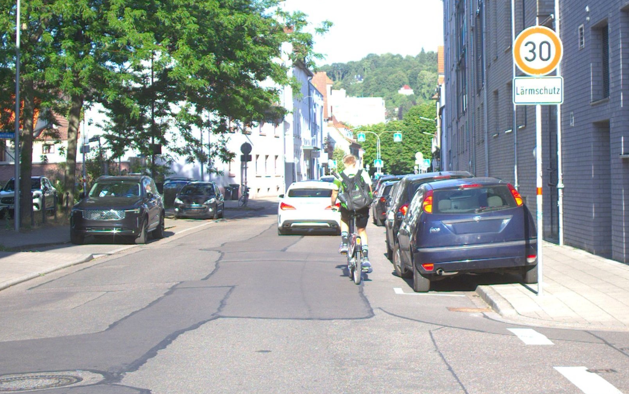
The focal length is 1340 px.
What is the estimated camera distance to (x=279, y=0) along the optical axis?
4726 centimetres

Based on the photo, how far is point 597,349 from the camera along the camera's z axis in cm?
1156

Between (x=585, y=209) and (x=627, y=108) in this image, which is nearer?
(x=627, y=108)

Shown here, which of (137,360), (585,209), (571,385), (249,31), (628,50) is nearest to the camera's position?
(571,385)

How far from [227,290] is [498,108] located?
81.2ft

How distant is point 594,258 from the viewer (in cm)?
2274

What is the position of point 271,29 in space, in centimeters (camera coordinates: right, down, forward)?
(-148, -575, 4655)

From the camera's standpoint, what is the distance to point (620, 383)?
9.39 metres

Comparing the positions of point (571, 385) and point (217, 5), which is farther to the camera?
point (217, 5)

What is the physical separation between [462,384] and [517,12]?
90.0ft

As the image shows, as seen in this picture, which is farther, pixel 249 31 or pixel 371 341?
pixel 249 31

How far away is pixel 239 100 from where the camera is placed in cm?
4950

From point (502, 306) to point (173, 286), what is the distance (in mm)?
5175

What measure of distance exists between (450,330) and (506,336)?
0.61 metres

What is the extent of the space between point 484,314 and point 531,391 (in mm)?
6146

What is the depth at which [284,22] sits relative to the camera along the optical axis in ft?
147

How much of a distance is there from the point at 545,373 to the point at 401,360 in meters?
1.17

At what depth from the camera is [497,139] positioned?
134 feet

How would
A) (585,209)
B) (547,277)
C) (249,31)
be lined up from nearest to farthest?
(547,277) < (585,209) < (249,31)

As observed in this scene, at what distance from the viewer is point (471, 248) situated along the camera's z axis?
1720 centimetres

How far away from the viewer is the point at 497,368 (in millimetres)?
10342

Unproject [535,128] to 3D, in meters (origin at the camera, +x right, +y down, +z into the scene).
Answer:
(5.25, -1.62, 31.81)

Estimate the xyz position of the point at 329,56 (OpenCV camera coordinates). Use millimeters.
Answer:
(549, -4922, 47488)
